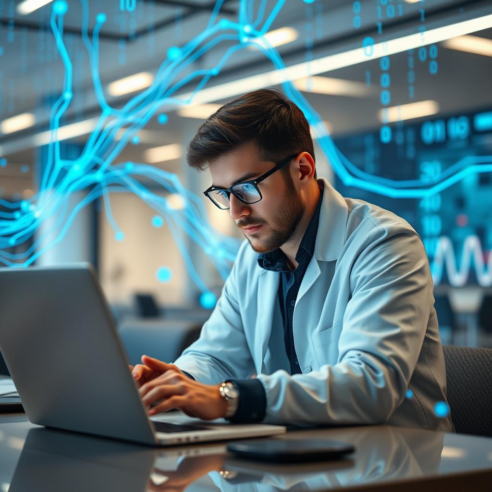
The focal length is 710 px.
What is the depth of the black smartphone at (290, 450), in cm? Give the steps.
Opposite edges: (227, 450), (354, 450)
Physical size across the line of sight ~ 15.5 cm
Size in the image = 354 - 227 = 127 px
Distance from the camera = focal length * physical size / size in the image = 710 * 15.5 / 127 = 86.7 cm
